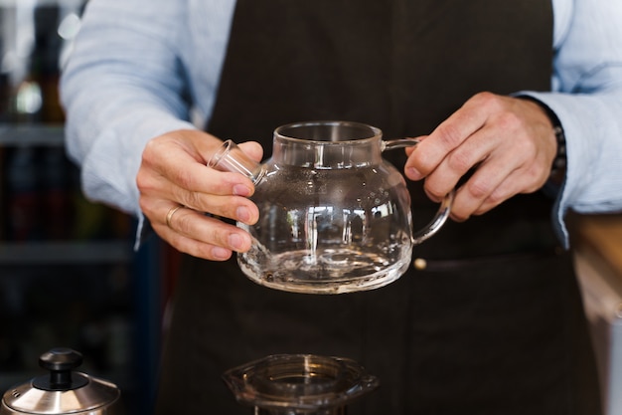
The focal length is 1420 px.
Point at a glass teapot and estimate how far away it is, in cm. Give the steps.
Position in the image: (329, 209)
Endpoints: (208, 165), (422, 241)
Span in pixels = sqrt((422 - 208)^2 + (241 - 165)^2) = 227 px
True span ≈ 16.1 cm
Distance from the camera = focal length * true span / span in pixels = 1420 * 16.1 / 227 = 100.7 cm
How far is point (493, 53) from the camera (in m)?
1.25
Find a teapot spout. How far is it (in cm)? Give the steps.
Position in the image: (235, 162)
Endpoints: (214, 153), (263, 174)
Span in pixels = sqrt((263 - 214)^2 + (174 - 153)^2) = 53 px
True span ≈ 3.8 cm
Distance from the camera = focal length * true span / span in pixels = 1420 * 3.8 / 53 = 101.8 cm
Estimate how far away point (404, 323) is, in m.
1.26
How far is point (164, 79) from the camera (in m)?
1.33
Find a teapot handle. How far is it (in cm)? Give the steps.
Position in the image: (443, 203)
Endpoints: (399, 138), (437, 231)
Span in pixels = sqrt((437 - 399)^2 + (231 - 138)^2) = 100 px
True span ≈ 7.3 cm
Distance from the camera = focal length * true span / span in pixels = 1420 * 7.3 / 100 = 103.7 cm
